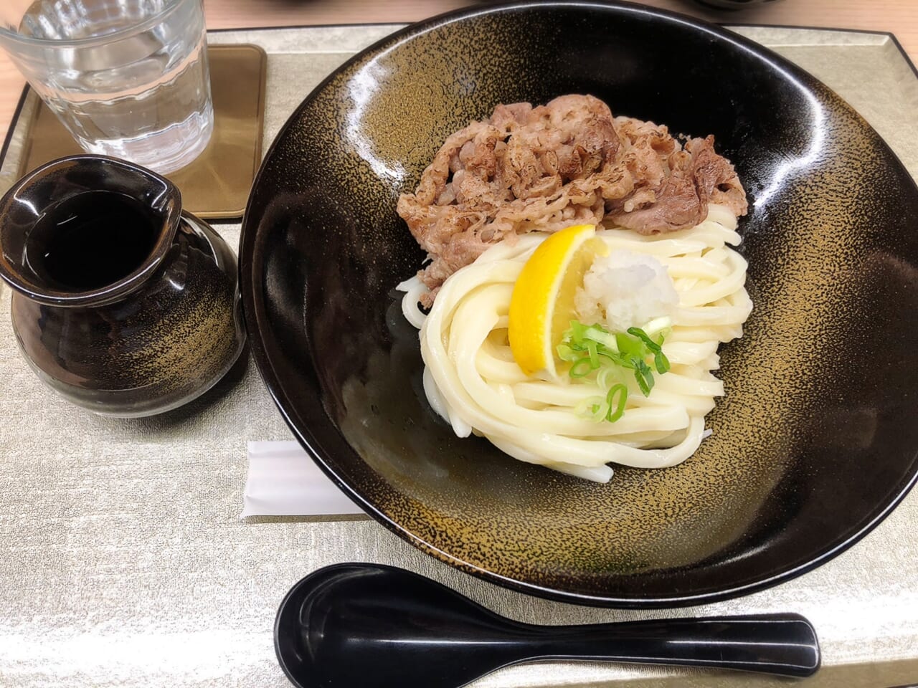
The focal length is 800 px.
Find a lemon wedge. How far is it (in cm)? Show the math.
Pixel: (550, 297)
Edges: (522, 370), (577, 225)
Size in pixels = sqrt((577 - 522)**2 + (370 - 225)**2) = 155 px
True size ~ 5.3 cm
Distance from the camera = focal length * true size / size in pixels = 800 * 5.3 / 155 = 27.4 cm
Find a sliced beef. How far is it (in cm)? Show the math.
Pixel: (560, 180)
Edges: (400, 200), (725, 159)
Size in pixels = sqrt((725 - 400)**2 + (200 - 159)**2) = 328 px
True size ~ 12.9 cm
Distance from the camera = focal length * true size / size in pixels = 800 * 12.9 / 328 = 31.5 cm
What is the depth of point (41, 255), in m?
0.259
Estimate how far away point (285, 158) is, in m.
0.296
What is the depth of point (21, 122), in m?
0.386
